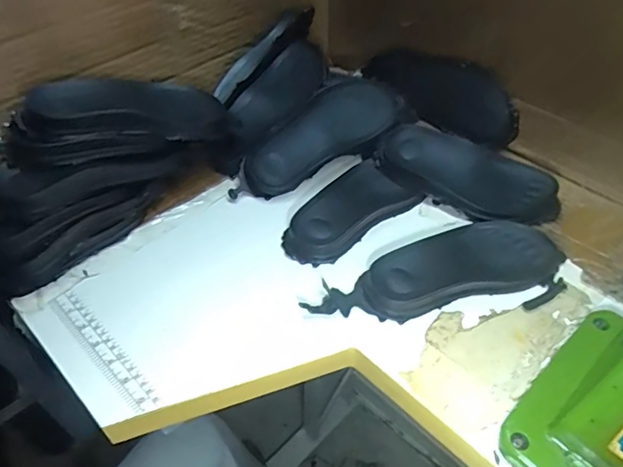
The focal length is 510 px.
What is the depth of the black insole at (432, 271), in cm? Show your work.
Edge pixels: (302, 307), (552, 241)
Actual size ~ 25.8 cm
Size in the image = sqrt((552 - 302)**2 + (307 - 241)**2) = 259 px
Depth = focal length * actual size / size in the image = 510 * 25.8 / 259 = 50.8 cm
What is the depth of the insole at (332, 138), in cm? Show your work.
Edge pixels: (248, 189), (387, 86)
Actual size ~ 20.9 cm
Size in the image = sqrt((387 - 248)**2 + (189 - 86)**2) = 173 px
Depth = focal length * actual size / size in the image = 510 * 20.9 / 173 = 61.6 cm
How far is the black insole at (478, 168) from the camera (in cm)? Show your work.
Edge pixels: (381, 142), (558, 214)
Actual size ~ 22.5 cm
Size in the image = sqrt((558 - 381)**2 + (214 - 142)**2) = 191 px
Depth = focal length * actual size / size in the image = 510 * 22.5 / 191 = 60.1 cm
